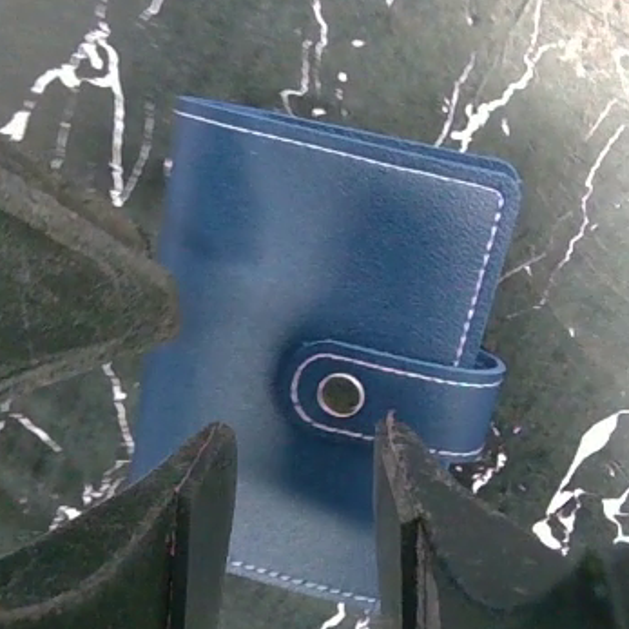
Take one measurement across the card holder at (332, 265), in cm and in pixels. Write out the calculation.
Actual size: about 10.6 cm
Edge pixels: (297, 588), (353, 129)
Size in the image = sqrt((353 - 297)^2 + (588 - 129)^2) = 462 px
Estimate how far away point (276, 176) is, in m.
0.162
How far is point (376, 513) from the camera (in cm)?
16.0
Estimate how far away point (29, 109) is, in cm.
19.4
